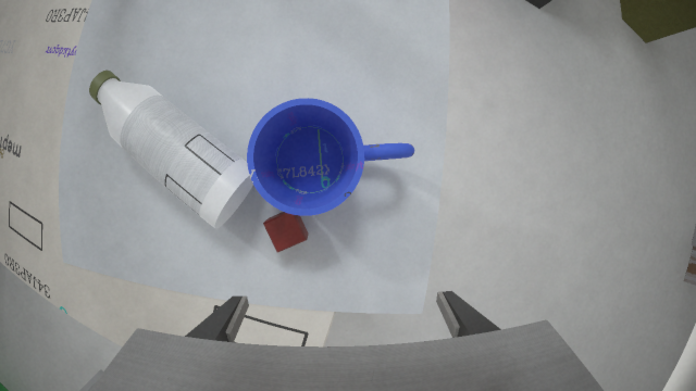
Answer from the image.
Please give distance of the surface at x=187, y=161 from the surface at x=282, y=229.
9 cm.
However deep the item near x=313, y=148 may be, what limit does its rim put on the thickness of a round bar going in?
6 cm.
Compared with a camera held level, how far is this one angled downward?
83°.
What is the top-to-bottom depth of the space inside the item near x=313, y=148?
6 cm.
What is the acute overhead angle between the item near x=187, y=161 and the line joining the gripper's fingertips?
38°.
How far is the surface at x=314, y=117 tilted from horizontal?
84°.
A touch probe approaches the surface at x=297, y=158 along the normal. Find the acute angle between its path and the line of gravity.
0°.
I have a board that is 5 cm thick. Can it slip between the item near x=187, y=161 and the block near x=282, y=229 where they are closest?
No.
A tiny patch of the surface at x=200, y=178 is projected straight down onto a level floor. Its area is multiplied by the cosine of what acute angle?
6°.
